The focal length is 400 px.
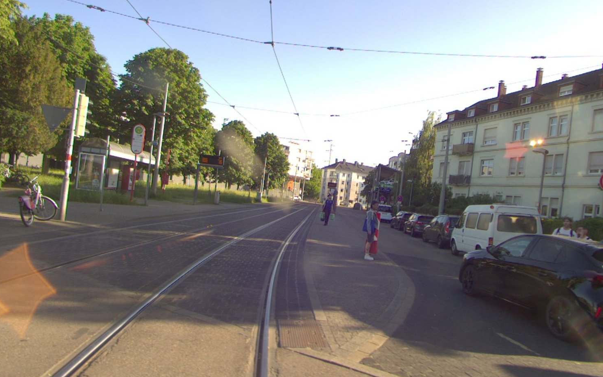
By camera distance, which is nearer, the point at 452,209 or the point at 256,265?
the point at 256,265

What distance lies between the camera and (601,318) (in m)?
4.92

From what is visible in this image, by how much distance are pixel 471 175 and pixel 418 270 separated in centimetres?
4004

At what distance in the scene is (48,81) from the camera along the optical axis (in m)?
25.4

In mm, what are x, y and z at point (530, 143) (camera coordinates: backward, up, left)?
(-39102, 4350, -22966)

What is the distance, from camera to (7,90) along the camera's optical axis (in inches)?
1025

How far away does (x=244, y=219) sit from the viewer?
2211 cm

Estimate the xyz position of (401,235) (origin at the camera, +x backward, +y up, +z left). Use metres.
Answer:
(-26.15, -3.00, -6.64)

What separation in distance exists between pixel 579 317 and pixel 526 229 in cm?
956

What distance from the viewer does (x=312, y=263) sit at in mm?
9526

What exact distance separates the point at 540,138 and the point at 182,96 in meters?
34.5

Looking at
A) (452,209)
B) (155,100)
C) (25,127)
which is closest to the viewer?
(25,127)

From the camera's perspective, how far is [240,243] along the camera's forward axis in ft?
39.1

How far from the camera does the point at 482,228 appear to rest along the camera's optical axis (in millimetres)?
14122

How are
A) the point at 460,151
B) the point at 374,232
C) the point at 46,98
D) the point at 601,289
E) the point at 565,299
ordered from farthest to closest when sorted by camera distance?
the point at 460,151, the point at 46,98, the point at 374,232, the point at 565,299, the point at 601,289

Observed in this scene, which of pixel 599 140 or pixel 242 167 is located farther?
pixel 242 167

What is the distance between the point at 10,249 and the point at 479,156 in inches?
1840

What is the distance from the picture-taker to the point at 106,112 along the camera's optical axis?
142 feet

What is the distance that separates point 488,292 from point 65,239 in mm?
8974

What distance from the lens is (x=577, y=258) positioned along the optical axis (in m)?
5.60

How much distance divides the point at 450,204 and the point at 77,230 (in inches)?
1019

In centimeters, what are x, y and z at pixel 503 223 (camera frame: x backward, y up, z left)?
(-1548, -135, -804)

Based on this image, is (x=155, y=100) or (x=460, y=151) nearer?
(x=155, y=100)
